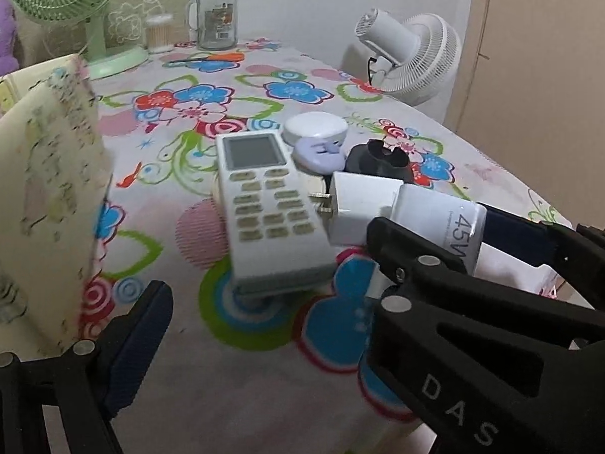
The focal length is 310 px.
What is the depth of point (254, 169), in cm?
17.7
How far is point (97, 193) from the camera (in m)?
0.179
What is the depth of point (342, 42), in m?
0.801
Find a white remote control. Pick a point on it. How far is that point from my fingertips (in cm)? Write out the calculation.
Where the fingertips would meet: at (273, 282), depth ≈ 13.1 cm
White remote control: at (280, 250), depth ≈ 13.2 cm
Ahead = object depth - fingertip depth = 13.2 - 13.1 = 0.1 cm
Right of the fingertips ≈ 0.3 cm
Down from the fingertips ≈ -1.4 cm
Total distance = √(ahead² + right² + down²) = √(0.1² + 0.3² + (-1.4)²) = 1.4 cm
